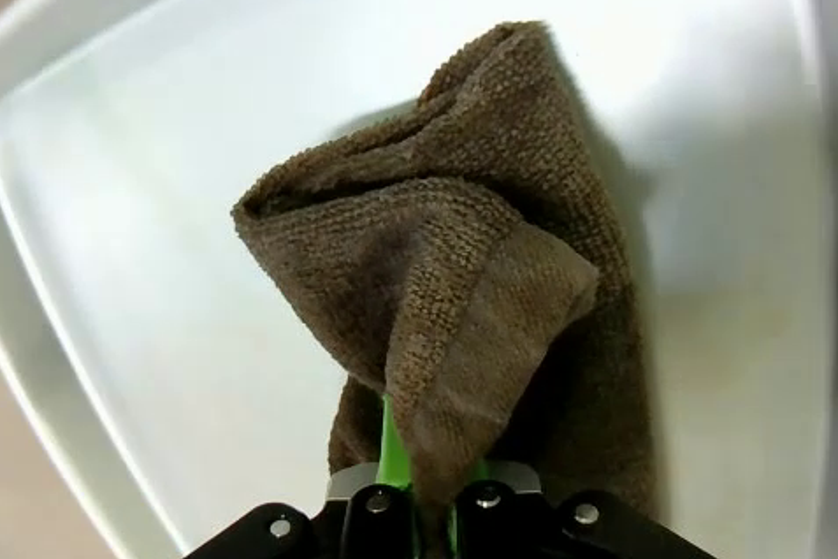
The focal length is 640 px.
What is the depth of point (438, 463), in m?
0.107
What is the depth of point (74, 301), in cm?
22.4
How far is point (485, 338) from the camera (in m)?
0.110
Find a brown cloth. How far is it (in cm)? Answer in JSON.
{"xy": [445, 241], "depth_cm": 11.4}
